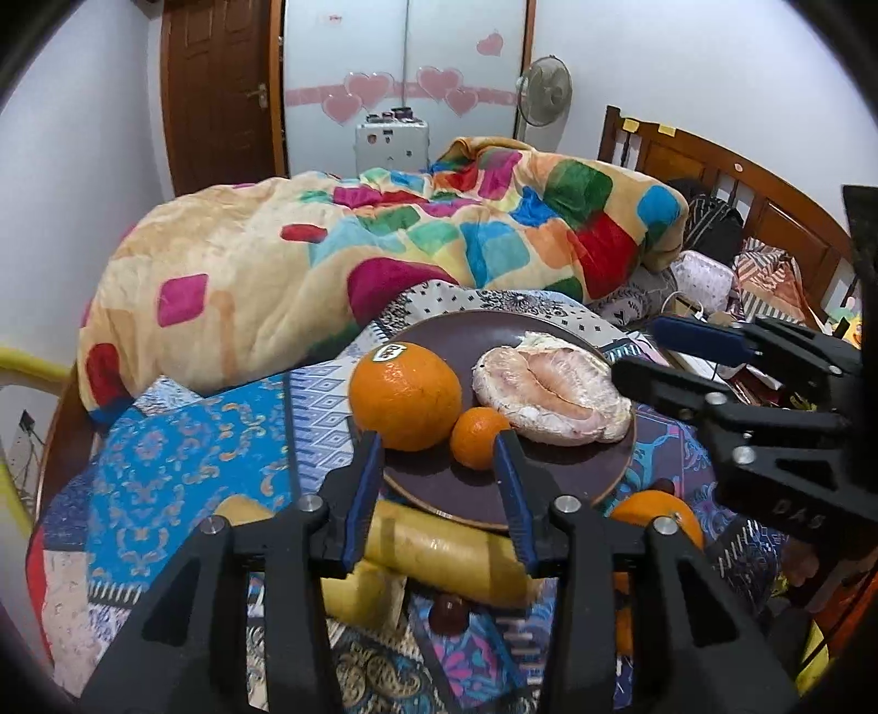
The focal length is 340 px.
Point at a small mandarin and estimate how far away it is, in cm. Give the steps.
Position in the image: (478, 437)
Edge pixels: (463, 465), (491, 408)
Apparent span = √((491 − 463)² + (465 − 408)²) = 64 px
Physical span ≈ 3.6 cm
Distance = focal length × physical span / apparent span = 340 × 3.6 / 64 = 19.1 cm
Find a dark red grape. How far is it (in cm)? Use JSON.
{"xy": [448, 609], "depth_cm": 12.5}
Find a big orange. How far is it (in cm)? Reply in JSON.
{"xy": [405, 395], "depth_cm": 17.4}
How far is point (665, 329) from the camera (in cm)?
14.3
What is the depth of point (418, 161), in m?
1.459
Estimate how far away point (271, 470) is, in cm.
19.4
